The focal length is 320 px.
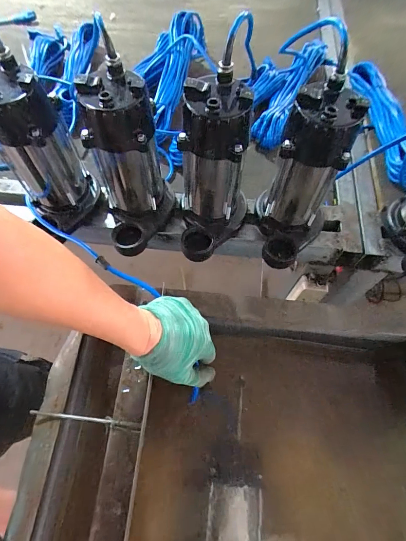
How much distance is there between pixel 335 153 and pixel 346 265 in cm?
26.9

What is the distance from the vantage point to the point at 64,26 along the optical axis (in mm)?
881

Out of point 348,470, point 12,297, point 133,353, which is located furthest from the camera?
point 348,470

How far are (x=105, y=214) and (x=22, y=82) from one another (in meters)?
0.244

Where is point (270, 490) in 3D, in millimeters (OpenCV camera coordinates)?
(109, 357, 511)

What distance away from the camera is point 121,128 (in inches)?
15.84

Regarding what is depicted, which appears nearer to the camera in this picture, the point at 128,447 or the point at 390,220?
the point at 128,447

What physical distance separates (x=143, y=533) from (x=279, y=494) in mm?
217

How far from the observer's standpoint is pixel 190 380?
1.390 ft

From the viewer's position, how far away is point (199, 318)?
1.452 ft

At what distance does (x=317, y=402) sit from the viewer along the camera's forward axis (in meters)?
0.575

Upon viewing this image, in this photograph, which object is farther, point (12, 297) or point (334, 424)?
point (334, 424)

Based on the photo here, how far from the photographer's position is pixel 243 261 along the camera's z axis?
3.991 ft

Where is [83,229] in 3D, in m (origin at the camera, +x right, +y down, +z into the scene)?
(-0.221, -0.075, 0.586)

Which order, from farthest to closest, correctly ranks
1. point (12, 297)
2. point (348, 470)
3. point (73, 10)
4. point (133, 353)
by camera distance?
1. point (73, 10)
2. point (348, 470)
3. point (133, 353)
4. point (12, 297)

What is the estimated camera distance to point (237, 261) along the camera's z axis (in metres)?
1.225

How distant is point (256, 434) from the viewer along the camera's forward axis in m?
0.550

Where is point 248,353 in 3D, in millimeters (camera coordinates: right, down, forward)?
(84, 153, 581)

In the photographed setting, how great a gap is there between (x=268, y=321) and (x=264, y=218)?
0.587ft

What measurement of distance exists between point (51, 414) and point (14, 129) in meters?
0.385

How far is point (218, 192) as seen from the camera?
0.496m

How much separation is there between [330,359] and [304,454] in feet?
0.555

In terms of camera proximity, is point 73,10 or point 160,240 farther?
point 73,10
